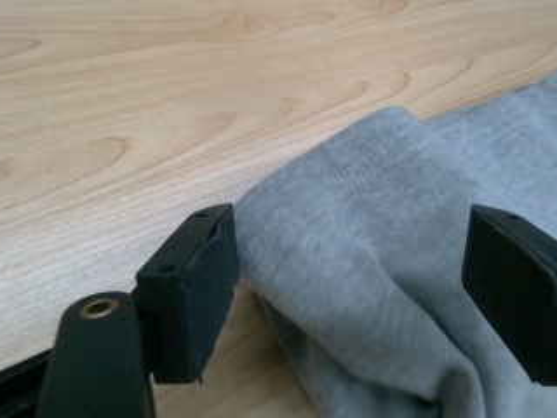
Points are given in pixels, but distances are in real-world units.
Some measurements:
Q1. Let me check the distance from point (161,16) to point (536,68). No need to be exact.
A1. 27 cm

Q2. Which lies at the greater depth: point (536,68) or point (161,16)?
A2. Point (536,68)

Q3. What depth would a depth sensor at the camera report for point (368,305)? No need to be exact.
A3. 10 cm

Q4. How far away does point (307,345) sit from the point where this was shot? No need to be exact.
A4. 13 cm

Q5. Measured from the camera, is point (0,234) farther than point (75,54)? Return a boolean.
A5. False

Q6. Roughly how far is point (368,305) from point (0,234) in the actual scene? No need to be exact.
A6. 13 cm

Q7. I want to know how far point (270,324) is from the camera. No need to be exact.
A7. 15 cm

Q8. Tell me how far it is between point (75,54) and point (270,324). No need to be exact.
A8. 15 cm

